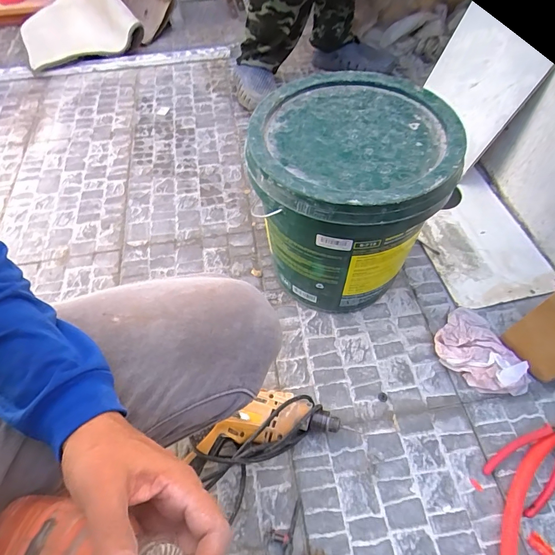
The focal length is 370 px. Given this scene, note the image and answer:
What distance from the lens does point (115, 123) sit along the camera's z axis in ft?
3.660

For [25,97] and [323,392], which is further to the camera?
[25,97]

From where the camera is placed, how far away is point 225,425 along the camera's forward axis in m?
0.568

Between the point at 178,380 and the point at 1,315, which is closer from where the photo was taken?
the point at 1,315

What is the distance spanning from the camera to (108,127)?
1.099 meters

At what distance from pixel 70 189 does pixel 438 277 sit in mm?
928

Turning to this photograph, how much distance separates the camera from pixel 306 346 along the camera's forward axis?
696 mm

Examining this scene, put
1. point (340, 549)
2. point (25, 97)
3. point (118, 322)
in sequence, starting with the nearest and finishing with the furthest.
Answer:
point (118, 322) → point (340, 549) → point (25, 97)

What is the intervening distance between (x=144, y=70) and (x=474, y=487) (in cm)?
144.0

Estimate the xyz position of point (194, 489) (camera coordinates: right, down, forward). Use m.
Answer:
(-0.054, 0.138, 0.239)

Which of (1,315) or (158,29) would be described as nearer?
(1,315)

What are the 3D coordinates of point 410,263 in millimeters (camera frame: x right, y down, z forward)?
(286, -31, 792)

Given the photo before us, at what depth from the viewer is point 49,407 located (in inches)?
9.97

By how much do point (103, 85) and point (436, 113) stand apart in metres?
1.145

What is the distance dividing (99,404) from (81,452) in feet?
0.129

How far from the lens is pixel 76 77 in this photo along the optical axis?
1.248 metres

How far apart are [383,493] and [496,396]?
0.256 meters

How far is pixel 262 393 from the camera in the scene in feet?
1.916

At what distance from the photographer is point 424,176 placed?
0.469 meters

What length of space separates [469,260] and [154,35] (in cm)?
129.6

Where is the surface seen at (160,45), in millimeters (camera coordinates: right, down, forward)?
(-420, -835, 1321)

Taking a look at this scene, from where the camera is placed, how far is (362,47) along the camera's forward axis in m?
1.156

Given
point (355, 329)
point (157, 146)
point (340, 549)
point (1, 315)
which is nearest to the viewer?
point (1, 315)
